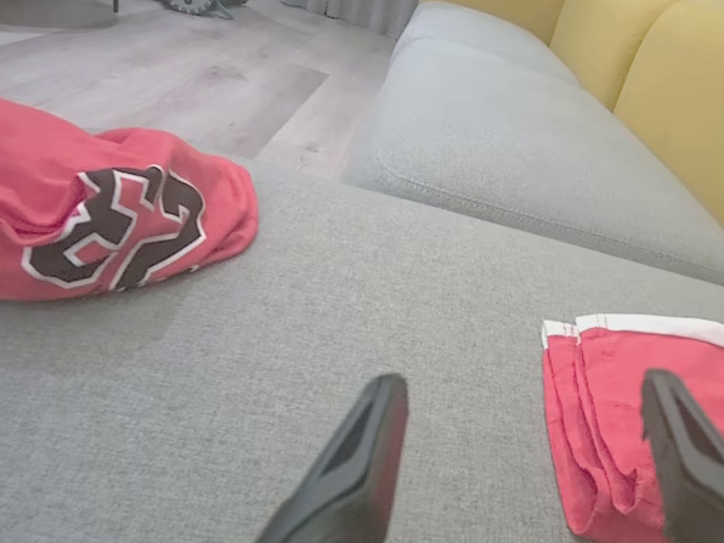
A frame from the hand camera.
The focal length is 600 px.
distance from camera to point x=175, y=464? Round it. The photo places point x=175, y=464 at a depth of 24 cm.
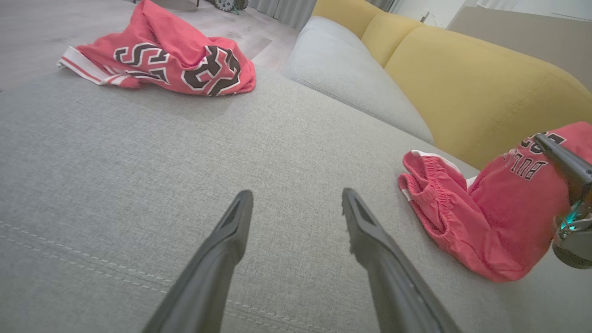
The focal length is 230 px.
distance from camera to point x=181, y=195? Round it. The photo places point x=181, y=195 at a depth of 19 cm.
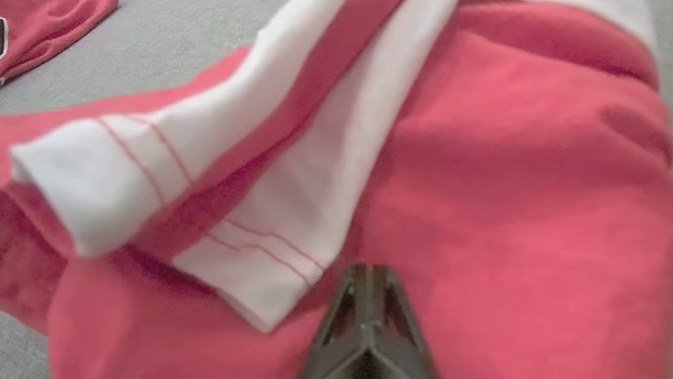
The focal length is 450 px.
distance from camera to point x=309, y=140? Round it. The photo places point x=309, y=140 at a depth of 11 cm.
